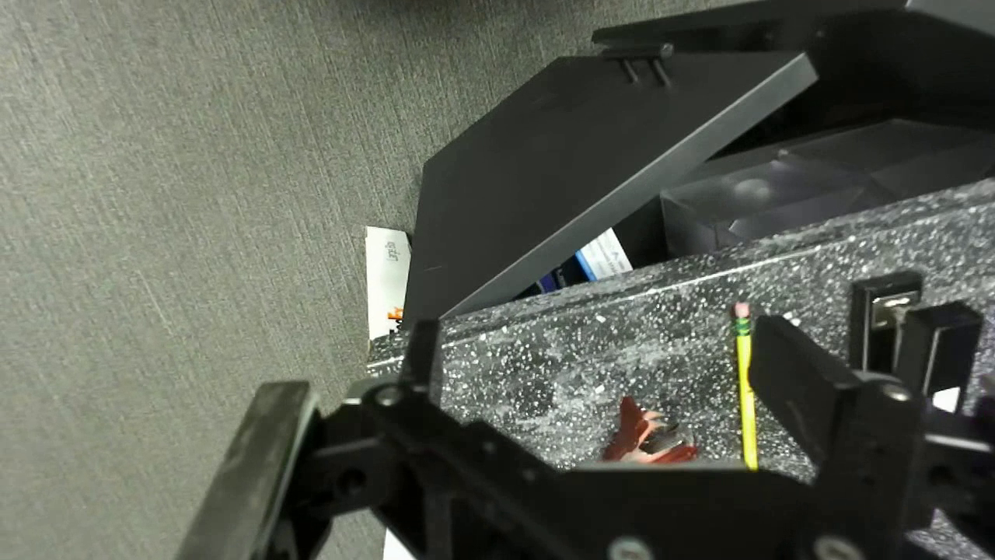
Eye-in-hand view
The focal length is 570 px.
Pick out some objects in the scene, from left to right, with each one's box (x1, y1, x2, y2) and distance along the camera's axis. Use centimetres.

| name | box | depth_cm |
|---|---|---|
| red crumpled wrapper | [603, 396, 697, 464] | 35.4 |
| yellow pencil | [735, 303, 759, 471] | 33.4 |
| black plastic clip | [849, 271, 923, 373] | 32.7 |

